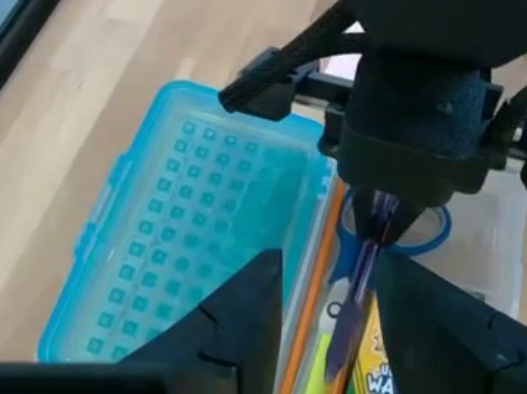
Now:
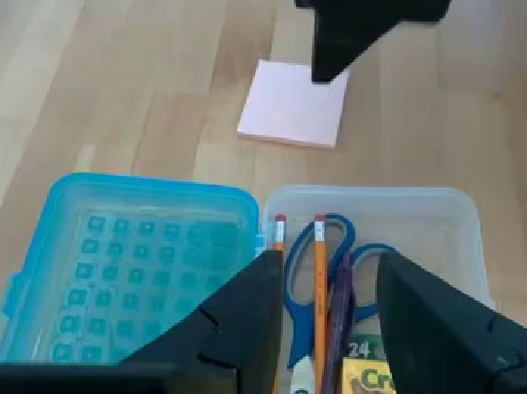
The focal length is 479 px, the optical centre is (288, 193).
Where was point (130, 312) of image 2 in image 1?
[205, 208]
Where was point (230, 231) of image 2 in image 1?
[301, 159]
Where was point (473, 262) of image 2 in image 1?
[512, 231]
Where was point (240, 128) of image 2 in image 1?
[327, 70]
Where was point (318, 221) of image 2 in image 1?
hidden
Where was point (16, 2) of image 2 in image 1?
out of view
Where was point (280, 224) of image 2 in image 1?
hidden
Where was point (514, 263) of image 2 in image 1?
out of view
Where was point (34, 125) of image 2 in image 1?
[146, 32]
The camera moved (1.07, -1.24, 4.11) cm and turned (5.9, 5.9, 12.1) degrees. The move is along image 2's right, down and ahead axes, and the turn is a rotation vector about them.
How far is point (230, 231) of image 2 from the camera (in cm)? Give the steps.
In image 1: (301, 159)
Lens distortion: small
Without the rotation = (301, 159) rotated by (-5.9, -5.9, -12.1) degrees = (250, 211)
Shift in x = 250 - 230 = 20 px
Pixels from centre = 250 - 288 = -38 px
Depth = (focal length × move right - pixels from centre × move ahead) / shift = (479 × 1.07 - (-38) × 4.11) / 20 = (512.53 - (-156.18)) / 20 = 668.71 / 20 = 33.4 cm
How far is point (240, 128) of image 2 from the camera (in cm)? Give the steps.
In image 1: (327, 70)
Lens distortion: small
Without the rotation = (327, 70) rotated by (-5.9, -5.9, -12.1) degrees = (257, 121)
Shift in x = 257 - 240 = 17 px
Pixels from centre = 257 - 288 = -31 px
Depth = (focal length × move right - pixels from centre × move ahead) / shift = (479 × 1.07 - (-31) × 4.11) / 17 = (512.53 - (-127.41)) / 17 = 639.94 / 17 = 37.6 cm
